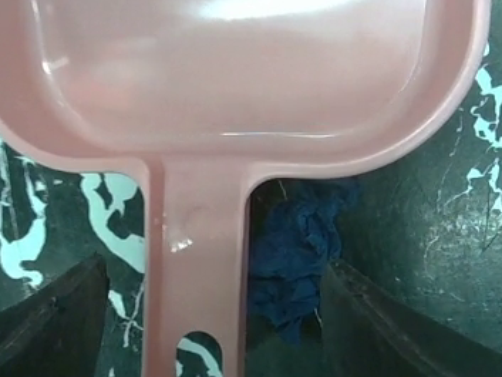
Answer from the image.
Is it untrue that the dark blue scrap at <296, 243> is not left of the pink dustpan at <205, 26>?
Answer: no
Is a rightward move in the image the correct choice for getting from the dark blue scrap at <296, 243> to the pink dustpan at <205, 26>?
Answer: no
